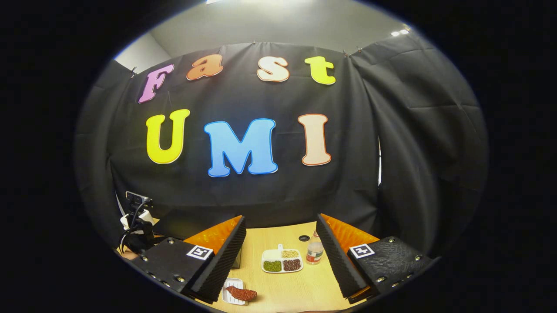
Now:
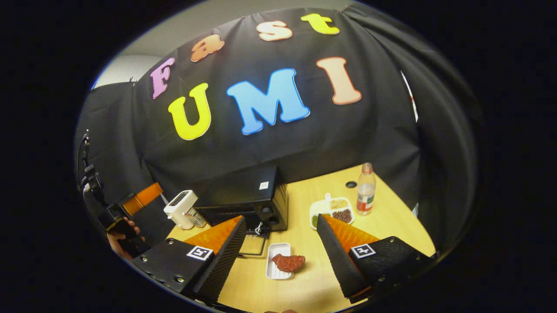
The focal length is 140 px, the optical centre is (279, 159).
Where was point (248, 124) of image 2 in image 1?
[216, 167]
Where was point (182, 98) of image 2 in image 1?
[162, 116]
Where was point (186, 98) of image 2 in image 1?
[166, 119]
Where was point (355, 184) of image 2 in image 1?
[307, 238]
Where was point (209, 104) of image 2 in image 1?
[185, 134]
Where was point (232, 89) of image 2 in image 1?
[210, 126]
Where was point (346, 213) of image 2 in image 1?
[296, 262]
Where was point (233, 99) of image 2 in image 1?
[208, 136]
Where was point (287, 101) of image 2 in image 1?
[258, 154]
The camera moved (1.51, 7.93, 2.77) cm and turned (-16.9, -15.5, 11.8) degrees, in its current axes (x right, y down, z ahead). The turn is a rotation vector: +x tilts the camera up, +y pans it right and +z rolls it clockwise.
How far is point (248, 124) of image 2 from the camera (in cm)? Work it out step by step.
Same point in image 1: (216, 167)
Lens distortion: too large to triangulate
Estimated depth: about 61.3 cm
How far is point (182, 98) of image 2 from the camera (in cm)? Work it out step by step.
Same point in image 1: (162, 116)
Lens distortion: too large to triangulate
Estimated depth: about 55.5 cm
